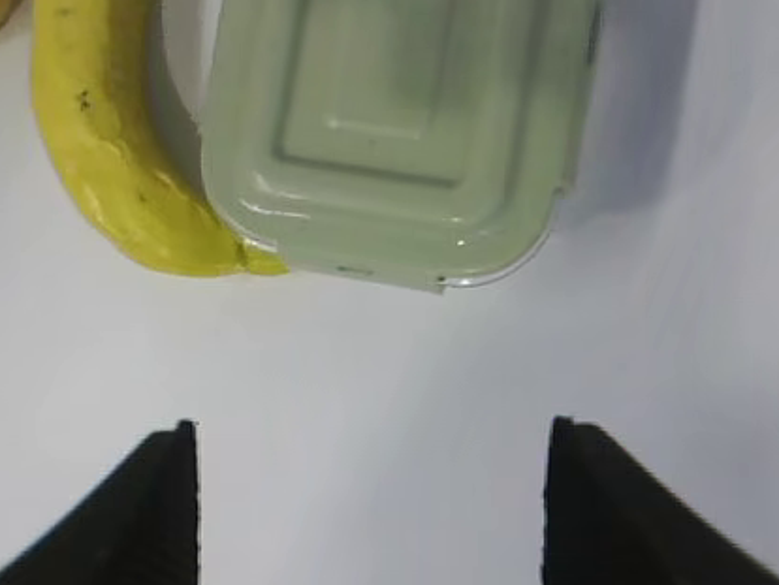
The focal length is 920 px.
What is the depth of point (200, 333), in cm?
32.0
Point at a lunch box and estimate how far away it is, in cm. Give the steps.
Pixel: (409, 64)
Opposite edges: (215, 36), (589, 94)
Span in the image = √((589 - 215)² + (94 - 36)²) = 378 px
Actual span ≈ 10.6 cm
Depth = focal length · actual span / span in the image = 920 · 10.6 / 378 = 25.8 cm
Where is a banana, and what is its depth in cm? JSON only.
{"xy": [117, 123], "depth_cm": 29.3}
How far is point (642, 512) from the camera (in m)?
0.094
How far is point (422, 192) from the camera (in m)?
0.245
